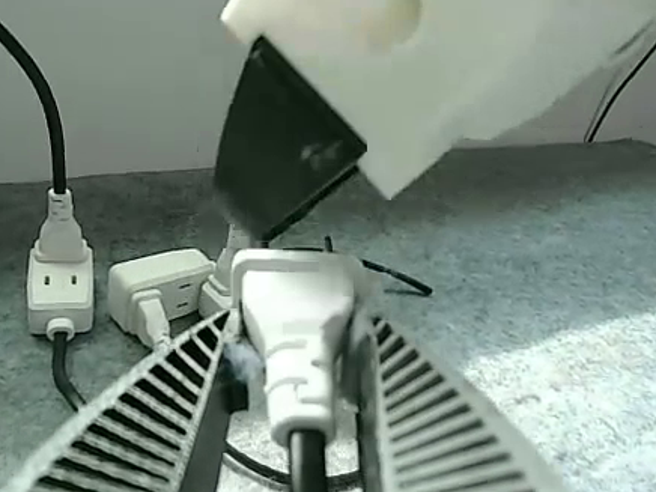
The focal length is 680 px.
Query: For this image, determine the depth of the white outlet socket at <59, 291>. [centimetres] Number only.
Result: 30.4
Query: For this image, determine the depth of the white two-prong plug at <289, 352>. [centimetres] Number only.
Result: 11.4
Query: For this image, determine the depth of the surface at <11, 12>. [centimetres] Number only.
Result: 36.2
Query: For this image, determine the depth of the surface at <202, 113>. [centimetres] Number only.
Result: 44.5
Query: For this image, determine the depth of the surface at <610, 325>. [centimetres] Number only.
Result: 40.6
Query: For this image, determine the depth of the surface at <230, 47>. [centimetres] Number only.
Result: 43.2
